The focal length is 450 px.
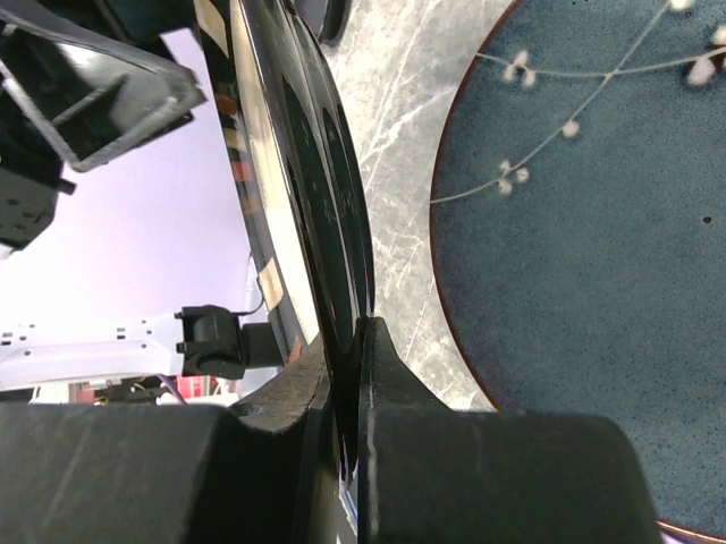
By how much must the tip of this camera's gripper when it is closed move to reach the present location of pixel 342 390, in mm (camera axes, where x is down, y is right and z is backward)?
(8, -1, 53)

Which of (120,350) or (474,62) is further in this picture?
(120,350)

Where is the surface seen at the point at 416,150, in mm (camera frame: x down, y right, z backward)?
(-93, 36, -348)

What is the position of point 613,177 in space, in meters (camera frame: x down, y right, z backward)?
(-0.037, 0.096, -0.176)

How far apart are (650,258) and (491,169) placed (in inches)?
3.32

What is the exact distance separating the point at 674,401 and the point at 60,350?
1.810 feet

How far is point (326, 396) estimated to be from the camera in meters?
0.081

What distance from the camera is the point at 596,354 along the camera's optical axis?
0.186 metres

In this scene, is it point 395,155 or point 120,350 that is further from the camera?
point 120,350

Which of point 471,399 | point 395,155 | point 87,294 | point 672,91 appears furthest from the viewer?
point 87,294

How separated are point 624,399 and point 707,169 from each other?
9.0 centimetres

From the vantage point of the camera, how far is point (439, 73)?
0.319 m

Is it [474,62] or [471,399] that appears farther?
[471,399]

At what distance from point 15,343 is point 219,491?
0.564m

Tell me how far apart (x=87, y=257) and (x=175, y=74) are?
69.1 centimetres

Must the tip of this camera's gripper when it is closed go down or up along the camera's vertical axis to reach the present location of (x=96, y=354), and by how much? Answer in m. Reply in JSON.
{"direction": "down", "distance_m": 0.076}

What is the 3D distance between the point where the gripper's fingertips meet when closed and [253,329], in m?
0.475

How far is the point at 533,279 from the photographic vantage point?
0.691ft

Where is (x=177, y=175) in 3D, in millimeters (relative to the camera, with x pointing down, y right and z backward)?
(-157, -322, -736)

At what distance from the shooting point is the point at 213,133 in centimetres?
72.1

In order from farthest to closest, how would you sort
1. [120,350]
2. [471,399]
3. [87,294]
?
[87,294], [120,350], [471,399]

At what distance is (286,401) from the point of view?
77 mm

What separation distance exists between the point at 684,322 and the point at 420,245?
0.670 ft

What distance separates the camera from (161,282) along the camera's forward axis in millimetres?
826

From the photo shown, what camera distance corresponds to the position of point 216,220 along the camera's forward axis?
0.805 m

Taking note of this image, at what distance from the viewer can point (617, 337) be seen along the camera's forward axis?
0.179 metres

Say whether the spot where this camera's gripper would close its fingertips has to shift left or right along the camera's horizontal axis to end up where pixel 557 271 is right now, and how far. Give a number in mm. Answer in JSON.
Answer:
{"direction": "right", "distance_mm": 89}
